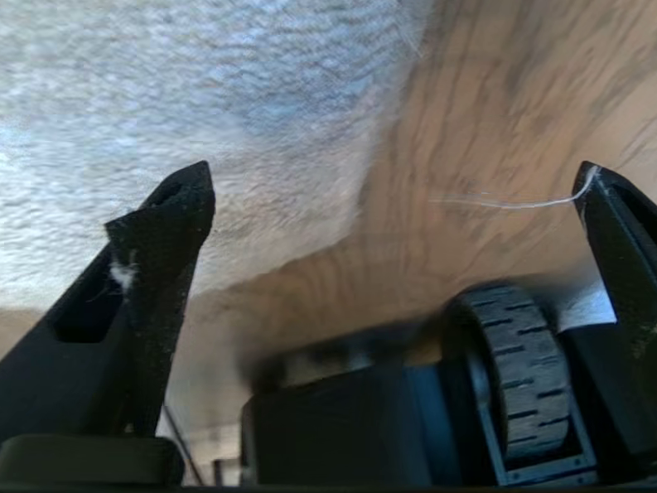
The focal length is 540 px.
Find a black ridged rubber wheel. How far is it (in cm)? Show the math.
Position in the image: (527, 367)
Opposite edges: (499, 285), (548, 452)
Apparent span = √((548 - 499)² + (452 - 285)²) = 174 px
Physical span ≈ 13.2 cm
Depth = focal length × physical span / apparent span = 540 × 13.2 / 174 = 41.0 cm
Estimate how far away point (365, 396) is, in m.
0.496
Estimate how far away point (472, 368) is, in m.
0.429
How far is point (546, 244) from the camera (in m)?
0.387
